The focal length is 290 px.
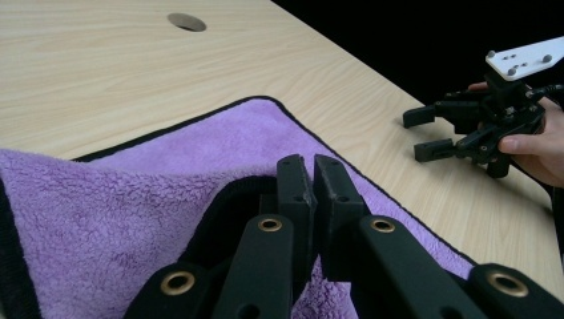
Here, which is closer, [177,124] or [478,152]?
[177,124]

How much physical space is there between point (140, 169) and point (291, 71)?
25.5 cm

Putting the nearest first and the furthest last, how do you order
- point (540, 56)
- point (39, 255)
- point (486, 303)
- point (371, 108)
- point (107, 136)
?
point (486, 303)
point (39, 255)
point (107, 136)
point (540, 56)
point (371, 108)

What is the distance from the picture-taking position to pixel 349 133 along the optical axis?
335mm

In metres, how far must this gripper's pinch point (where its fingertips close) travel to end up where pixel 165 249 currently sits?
0.09

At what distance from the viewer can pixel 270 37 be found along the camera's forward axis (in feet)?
1.45

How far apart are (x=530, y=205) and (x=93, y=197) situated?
0.48 meters

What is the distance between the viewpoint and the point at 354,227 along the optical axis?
0.08 meters

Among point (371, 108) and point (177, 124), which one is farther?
point (371, 108)

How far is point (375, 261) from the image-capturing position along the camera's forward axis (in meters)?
0.06

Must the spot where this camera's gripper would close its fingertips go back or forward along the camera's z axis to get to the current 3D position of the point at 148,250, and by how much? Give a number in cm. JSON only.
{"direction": "forward", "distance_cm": 3.8}

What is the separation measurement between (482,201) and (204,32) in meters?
0.40

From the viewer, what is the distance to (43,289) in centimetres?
11.8

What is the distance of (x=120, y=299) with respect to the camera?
12.5 cm

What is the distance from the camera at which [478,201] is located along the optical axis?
33.5 centimetres

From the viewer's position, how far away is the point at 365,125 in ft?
1.18

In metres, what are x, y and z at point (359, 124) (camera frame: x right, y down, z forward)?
(0.097, -0.044, 0.359)

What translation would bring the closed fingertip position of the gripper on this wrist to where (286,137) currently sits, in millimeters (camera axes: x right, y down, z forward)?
(-5, -29, 165)

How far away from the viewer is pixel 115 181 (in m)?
0.17

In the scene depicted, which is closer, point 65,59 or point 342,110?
point 65,59

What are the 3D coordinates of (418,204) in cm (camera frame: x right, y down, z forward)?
(13.8, 4.5, 29.2)

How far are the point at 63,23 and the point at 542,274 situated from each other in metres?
0.54

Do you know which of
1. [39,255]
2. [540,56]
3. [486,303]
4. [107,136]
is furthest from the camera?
[540,56]

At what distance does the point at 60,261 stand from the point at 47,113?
0.426ft

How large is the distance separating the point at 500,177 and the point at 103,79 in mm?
478

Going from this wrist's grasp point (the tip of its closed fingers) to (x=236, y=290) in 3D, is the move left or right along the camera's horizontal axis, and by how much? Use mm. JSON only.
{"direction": "left", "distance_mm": 18}

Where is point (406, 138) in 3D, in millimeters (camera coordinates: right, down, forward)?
(163, -27, 377)
